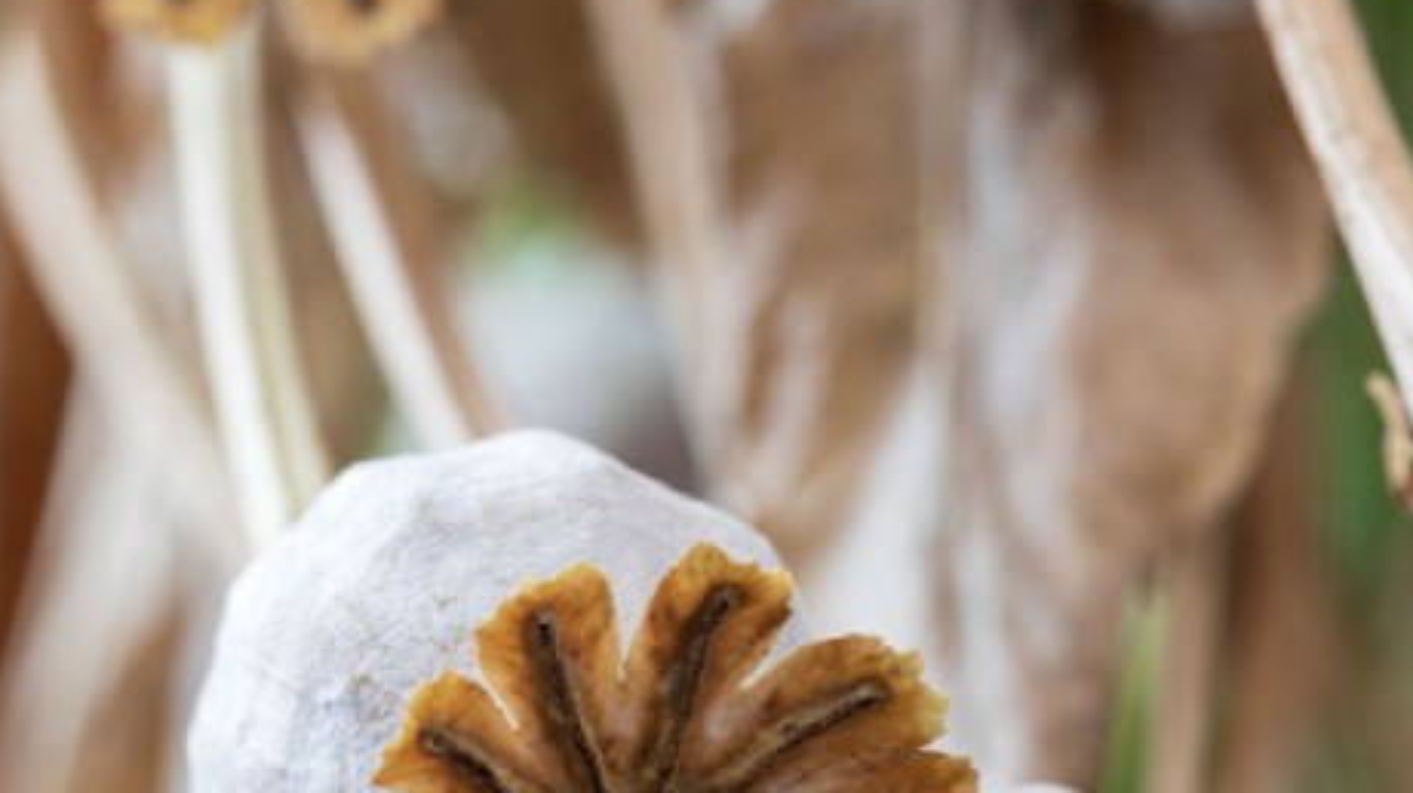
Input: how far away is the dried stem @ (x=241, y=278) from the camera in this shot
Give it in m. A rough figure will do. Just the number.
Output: 0.32
